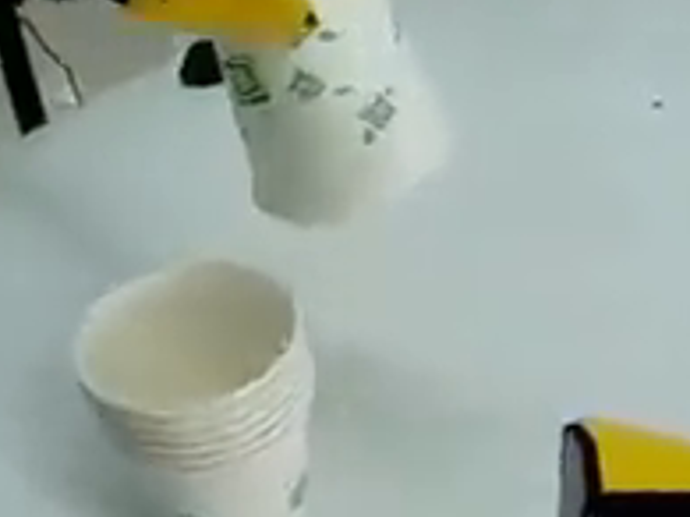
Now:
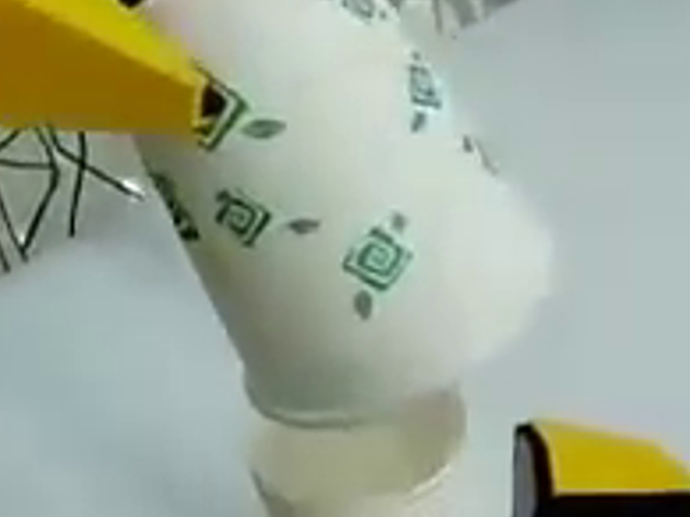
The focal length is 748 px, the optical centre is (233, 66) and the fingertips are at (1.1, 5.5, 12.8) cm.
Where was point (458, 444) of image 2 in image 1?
[288, 340]
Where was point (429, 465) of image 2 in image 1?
[259, 363]
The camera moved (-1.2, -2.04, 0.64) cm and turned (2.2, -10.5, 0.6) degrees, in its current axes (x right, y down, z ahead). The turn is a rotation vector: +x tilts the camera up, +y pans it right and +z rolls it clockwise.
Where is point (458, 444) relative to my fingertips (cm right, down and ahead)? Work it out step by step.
Match in image 1: (288, 340)
Lens distortion: too large to triangulate
Depth by eye ≈ 20.1 cm
Right of the camera ≈ 6.9 cm
Down from the camera ≈ 11.6 cm
Offset = (right, down, depth) − fingertips = (6.9, 11.6, 20.1) − (1.1, 5.5, 12.8) = (5.8, 6.1, 7.3) cm
Would the fingertips close on that exact spot? no
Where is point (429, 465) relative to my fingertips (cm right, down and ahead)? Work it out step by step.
Match in image 1: (259, 363)
Lens distortion: too large to triangulate
Depth by eye ≈ 19.8 cm
Right of the camera ≈ 6.0 cm
Down from the camera ≈ 12.1 cm
Offset = (right, down, depth) − fingertips = (6.0, 12.1, 19.8) − (1.1, 5.5, 12.8) = (4.9, 6.6, 7.0) cm
Would the fingertips close on that exact spot? no
